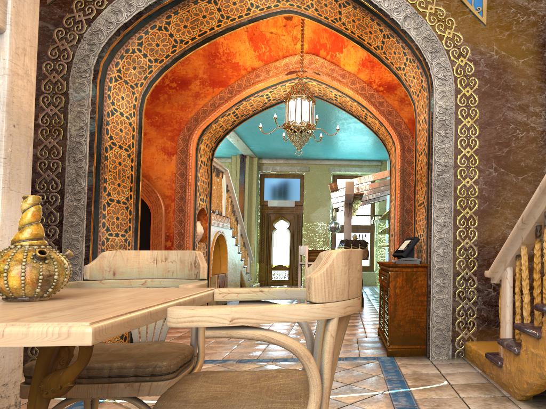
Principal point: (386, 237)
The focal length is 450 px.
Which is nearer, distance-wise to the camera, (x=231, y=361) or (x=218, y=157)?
(x=231, y=361)

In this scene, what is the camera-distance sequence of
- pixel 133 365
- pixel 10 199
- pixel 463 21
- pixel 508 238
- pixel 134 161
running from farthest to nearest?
pixel 134 161 → pixel 463 21 → pixel 508 238 → pixel 10 199 → pixel 133 365

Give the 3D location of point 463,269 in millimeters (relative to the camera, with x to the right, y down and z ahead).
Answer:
(914, 367, 5081)

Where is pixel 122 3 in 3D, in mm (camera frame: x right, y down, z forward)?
(-2767, -2449, 4756)

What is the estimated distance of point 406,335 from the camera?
508 centimetres

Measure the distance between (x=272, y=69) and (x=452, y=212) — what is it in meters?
4.91

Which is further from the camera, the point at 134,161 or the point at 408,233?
the point at 408,233

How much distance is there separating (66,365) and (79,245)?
11.6ft

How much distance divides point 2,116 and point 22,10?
0.70 m

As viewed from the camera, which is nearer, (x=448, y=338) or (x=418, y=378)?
(x=418, y=378)

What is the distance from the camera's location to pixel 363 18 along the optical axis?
544 cm

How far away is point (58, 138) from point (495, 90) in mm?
4714

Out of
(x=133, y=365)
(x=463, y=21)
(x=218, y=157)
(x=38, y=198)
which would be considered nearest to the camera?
(x=38, y=198)

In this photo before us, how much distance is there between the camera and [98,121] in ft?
15.9

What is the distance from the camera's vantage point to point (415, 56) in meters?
5.24

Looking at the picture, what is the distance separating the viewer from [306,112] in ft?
23.5

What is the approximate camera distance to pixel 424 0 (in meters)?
5.15

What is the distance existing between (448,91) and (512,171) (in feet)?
3.80

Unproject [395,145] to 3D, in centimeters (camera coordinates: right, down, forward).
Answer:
(21, -168, 836)

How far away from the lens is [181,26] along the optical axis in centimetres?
541

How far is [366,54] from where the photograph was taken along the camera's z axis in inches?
319

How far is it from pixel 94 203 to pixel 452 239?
3.84m

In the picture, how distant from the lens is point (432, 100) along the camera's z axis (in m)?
5.11
